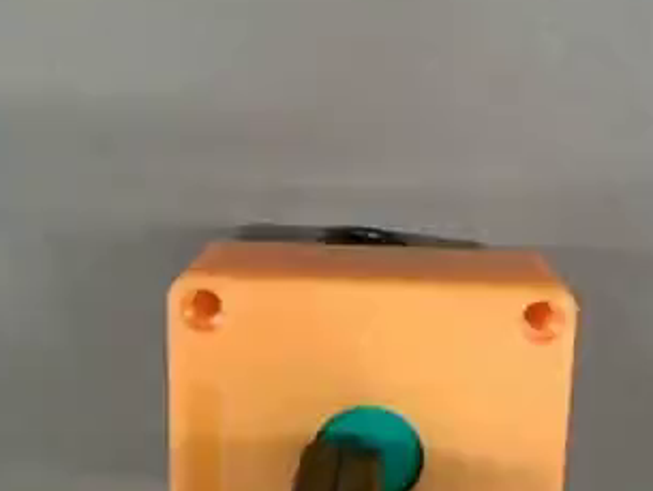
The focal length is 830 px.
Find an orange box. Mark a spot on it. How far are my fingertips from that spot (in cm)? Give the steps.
Where the fingertips would meet: pixel (345, 490), depth ≈ 15.6 cm
Orange box: pixel (287, 335), depth ≈ 16.1 cm
Ahead = object depth - fingertip depth = 16.1 - 15.6 = 0.5 cm
Right of the fingertips ≈ -1.1 cm
Down from the fingertips ≈ -2.8 cm
Straight-line distance = √(ahead² + right² + down²) = √(0.5² + (-1.1)² + (-2.8)²) = 3.0 cm
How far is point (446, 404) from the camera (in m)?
0.162
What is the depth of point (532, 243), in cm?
23.7
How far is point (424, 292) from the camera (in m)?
0.161
